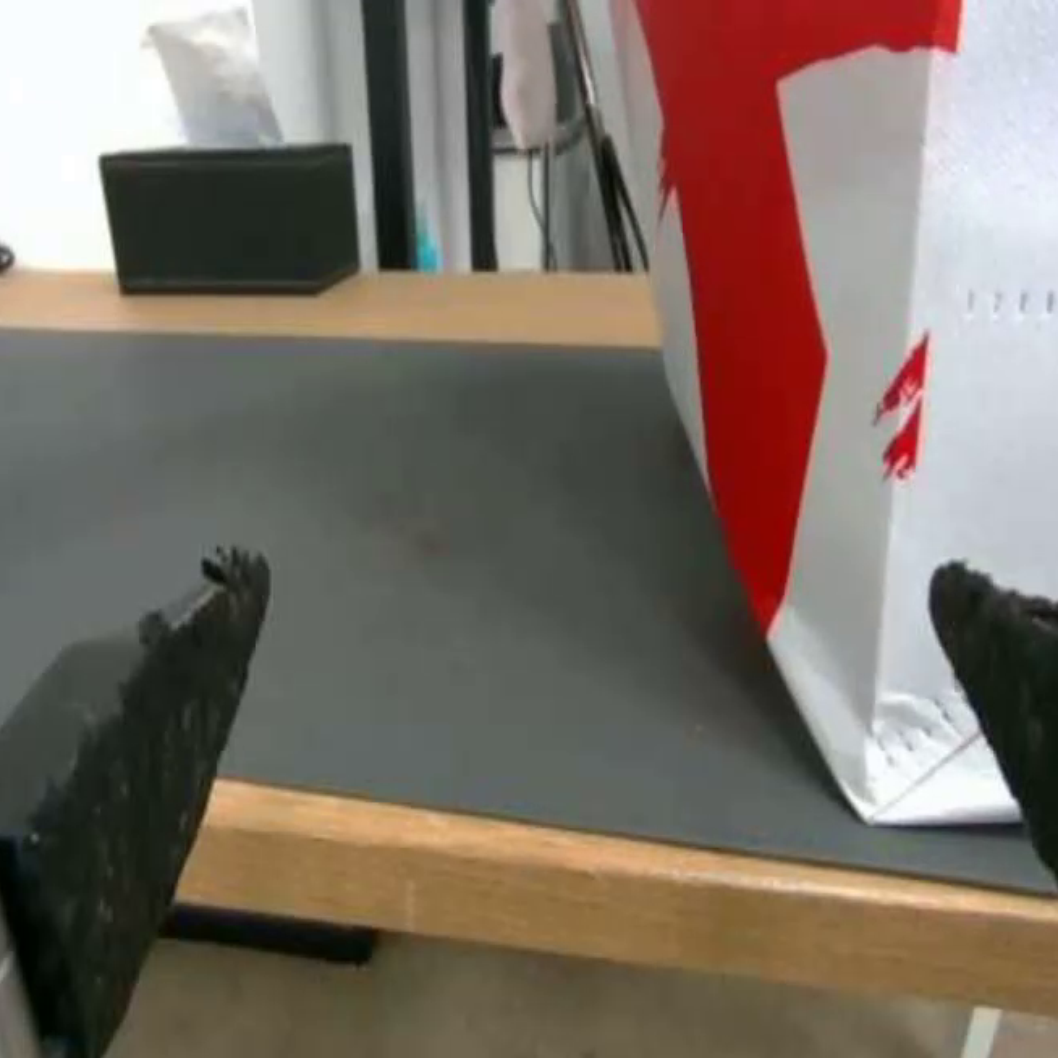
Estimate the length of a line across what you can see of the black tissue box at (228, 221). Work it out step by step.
Real size ≈ 22.6 cm
Endpoints: (109, 225), (354, 218)
Size in the image = √((354 − 109)² + (225 − 218)²) = 245 px
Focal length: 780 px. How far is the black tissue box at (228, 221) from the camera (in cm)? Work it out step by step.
Distance from the camera = focal length × real size ÷ size in the image = 780 × 22.6 ÷ 245 = 72.0 cm
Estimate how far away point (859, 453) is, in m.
0.18
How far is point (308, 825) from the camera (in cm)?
21.6
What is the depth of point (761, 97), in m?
0.18
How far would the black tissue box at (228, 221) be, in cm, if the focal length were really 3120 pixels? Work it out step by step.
Distance from the camera = focal length × real size ÷ size in the image = 3120 × 22.6 ÷ 245 = 287.8 cm
